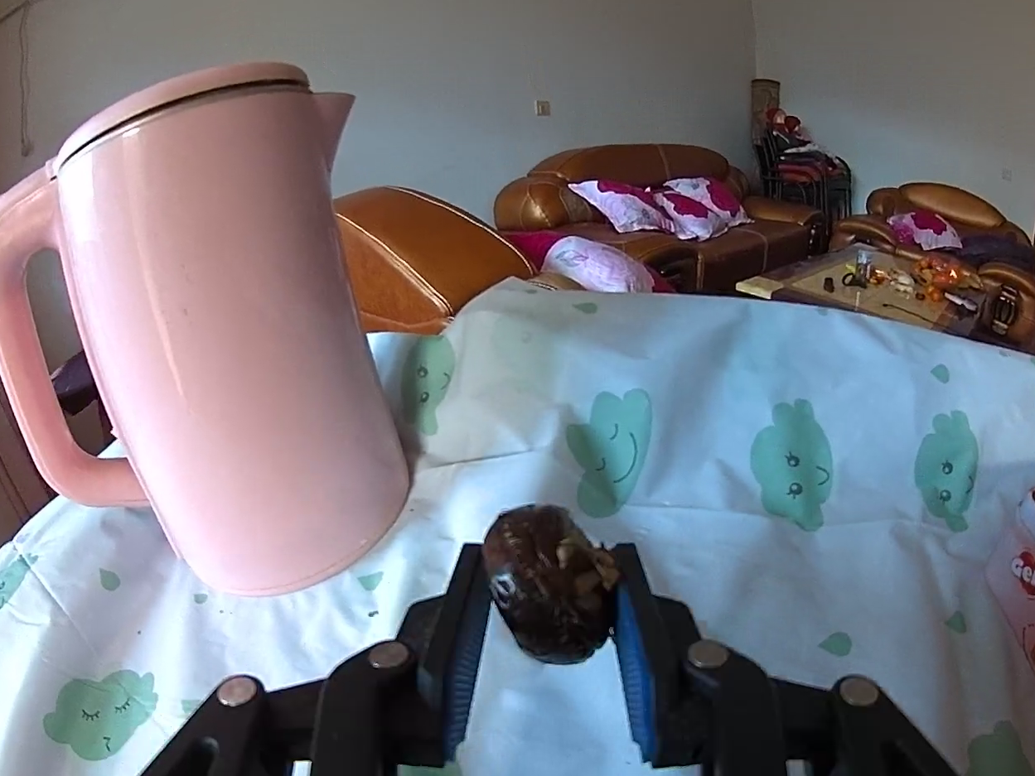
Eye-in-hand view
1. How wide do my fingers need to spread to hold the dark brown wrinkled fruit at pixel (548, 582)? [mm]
26 millimetres
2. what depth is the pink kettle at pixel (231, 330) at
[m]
0.154 metres
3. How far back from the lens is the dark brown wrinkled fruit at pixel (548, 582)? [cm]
9.7 centimetres
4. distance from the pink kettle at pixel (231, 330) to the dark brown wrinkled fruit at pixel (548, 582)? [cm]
14.2 centimetres
